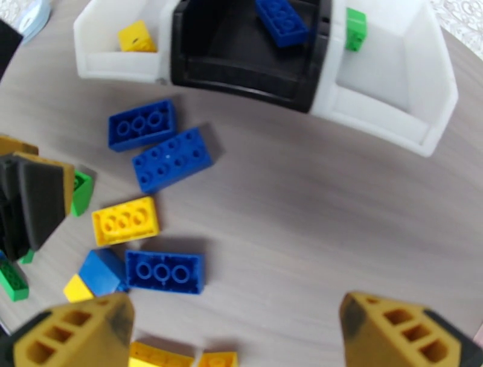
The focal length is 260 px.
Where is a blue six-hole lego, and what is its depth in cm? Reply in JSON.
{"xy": [164, 272], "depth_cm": 19.0}
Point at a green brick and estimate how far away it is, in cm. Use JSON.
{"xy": [356, 28], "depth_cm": 19.1}
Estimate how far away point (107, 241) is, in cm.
20.3
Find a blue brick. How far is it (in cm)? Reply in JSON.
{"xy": [281, 22], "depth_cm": 20.7}
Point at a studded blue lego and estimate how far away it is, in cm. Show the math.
Pixel: (172, 159)
Edges: (161, 142), (179, 180)
Apparent size = √((179 − 161)² + (180 − 142)²) = 42 px
Actual size ≈ 3.5 cm
Distance = focal length × actual size ÷ apparent size = 260 × 3.5 ÷ 42 = 21.7 cm
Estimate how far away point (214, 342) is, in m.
0.191
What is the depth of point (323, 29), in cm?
14.3
